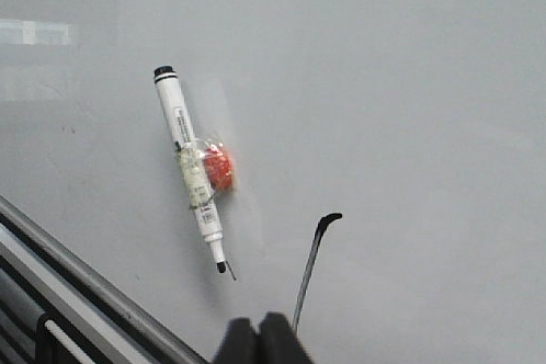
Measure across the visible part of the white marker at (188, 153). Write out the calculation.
True size ≈ 13.7 cm
Edge pixels: (163, 66), (224, 272)
Size in pixels = √((224 - 163)² + (272 - 66)²) = 215 px
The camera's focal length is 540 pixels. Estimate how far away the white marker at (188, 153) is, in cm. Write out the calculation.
Distance from the camera = focal length · true size / size in pixels = 540 · 13.7 / 215 = 34.4 cm
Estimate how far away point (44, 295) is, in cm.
56.5
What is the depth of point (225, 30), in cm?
32.7
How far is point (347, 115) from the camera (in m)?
0.278
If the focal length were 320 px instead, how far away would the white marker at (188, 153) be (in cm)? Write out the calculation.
Distance from the camera = focal length · true size / size in pixels = 320 · 13.7 / 215 = 20.4 cm
